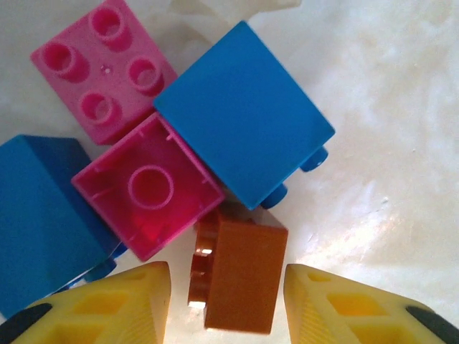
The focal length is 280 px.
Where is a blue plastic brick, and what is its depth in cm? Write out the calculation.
Location: (237, 105)
Edge pixels: (197, 61), (294, 170)
Size in the image = √((294 − 197)² + (170 − 61)²) = 146 px
True size ≈ 3.8 cm
Depth = focal length × true size / size in the image = 280 × 3.8 / 146 = 7.3 cm
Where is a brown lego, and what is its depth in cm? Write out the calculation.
Location: (238, 257)
Edge pixels: (231, 329), (242, 219)
Size in the image = √((242 − 231)² + (329 − 219)²) = 111 px
True size ≈ 3.1 cm
Depth = focal length × true size / size in the image = 280 × 3.1 / 111 = 7.8 cm
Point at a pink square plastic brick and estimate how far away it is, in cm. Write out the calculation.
Location: (104, 66)
Edge pixels: (65, 103), (151, 39)
Size in the image = √((151 − 65)² + (103 − 39)²) = 107 px
True size ≈ 3.0 cm
Depth = focal length × true size / size in the image = 280 × 3.0 / 107 = 7.9 cm
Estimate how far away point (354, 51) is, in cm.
10.6
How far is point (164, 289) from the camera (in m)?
0.09
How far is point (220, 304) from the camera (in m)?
0.08
